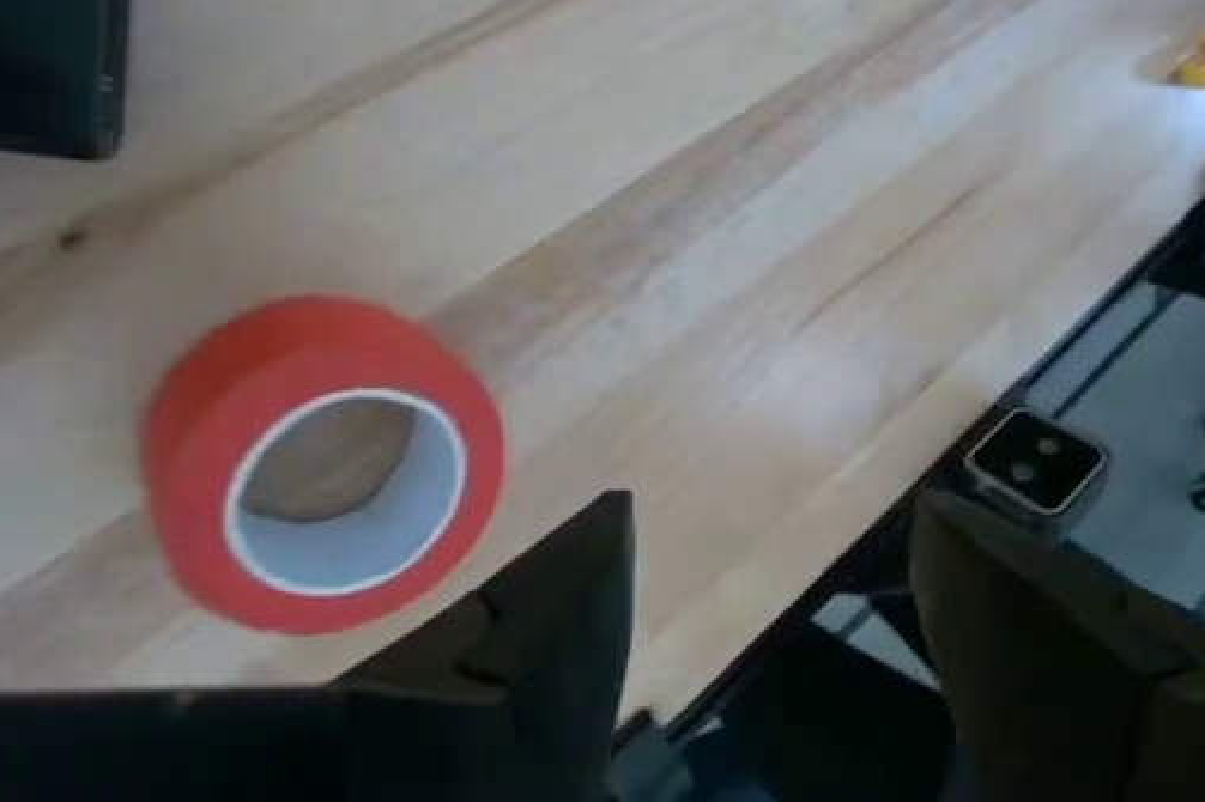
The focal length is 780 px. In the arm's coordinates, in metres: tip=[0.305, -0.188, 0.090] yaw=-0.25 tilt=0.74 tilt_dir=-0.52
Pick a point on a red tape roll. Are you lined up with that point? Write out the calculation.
Red tape roll: pixel (324, 460)
Going straight down, the gripper lands at: (467, 309)
Gap right in the image ≈ -0.035 m
Gap up in the image ≈ -0.023 m
Image right, in the arm's axes = (cos(yaw), sin(yaw)) = (cos(-0.25), sin(-0.25)) = (0.969, -0.247)
Image up, in the arm's axes = (-sin(yaw), cos(yaw)) = (0.247, 0.969)
Move = gap right × image right + gap up × image up = -0.035 × (0.969, -0.247) + (-0.023) × (0.247, 0.969) = (-0.040, -0.014) m
New position = tip + move = (0.305, -0.188) + (-0.040, -0.014) = (0.265, -0.202) m
Length of the move = √((-0.040)² + (-0.014)²) = 0.042 m
Lined up (within 0.02 m)? 0.042 ≥ 0.02, so no
